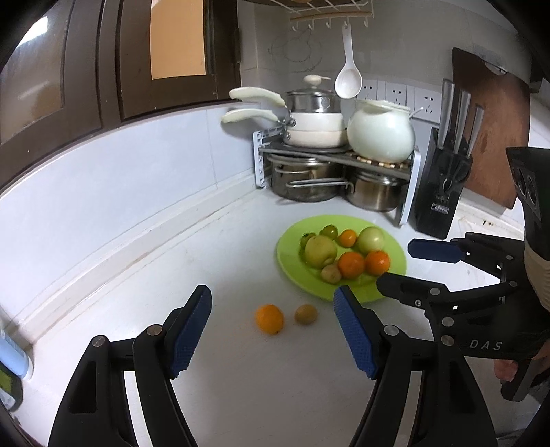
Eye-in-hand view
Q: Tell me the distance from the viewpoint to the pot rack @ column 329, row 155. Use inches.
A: From where the picture was taken, the pot rack @ column 329, row 155 is about 16.7 inches away.
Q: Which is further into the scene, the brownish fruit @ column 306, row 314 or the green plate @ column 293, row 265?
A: Between the green plate @ column 293, row 265 and the brownish fruit @ column 306, row 314, the one that lies farther from the camera is the green plate.
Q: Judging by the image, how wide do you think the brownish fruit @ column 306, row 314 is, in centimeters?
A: A grasp on the brownish fruit @ column 306, row 314 requires a jaw opening of about 2.9 centimeters.
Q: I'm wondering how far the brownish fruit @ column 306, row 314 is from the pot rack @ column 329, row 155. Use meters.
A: The pot rack @ column 329, row 155 and the brownish fruit @ column 306, row 314 sit about 0.334 meters from each other.
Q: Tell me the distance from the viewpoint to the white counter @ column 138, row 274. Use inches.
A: The white counter @ column 138, row 274 has a depth from the camera of 12.8 inches.
